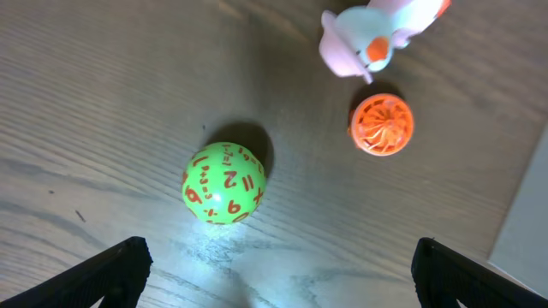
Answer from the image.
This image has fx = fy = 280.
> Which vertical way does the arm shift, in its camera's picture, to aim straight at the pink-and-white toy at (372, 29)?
up
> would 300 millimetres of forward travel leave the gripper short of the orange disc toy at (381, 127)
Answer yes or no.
No
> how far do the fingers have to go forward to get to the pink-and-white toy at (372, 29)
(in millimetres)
149
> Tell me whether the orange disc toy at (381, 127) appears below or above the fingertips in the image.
Above
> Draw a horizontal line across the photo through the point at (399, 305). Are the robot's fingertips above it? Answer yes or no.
Yes
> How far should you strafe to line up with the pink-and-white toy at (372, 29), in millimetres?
70 to the right
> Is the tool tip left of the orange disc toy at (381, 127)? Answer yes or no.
Yes
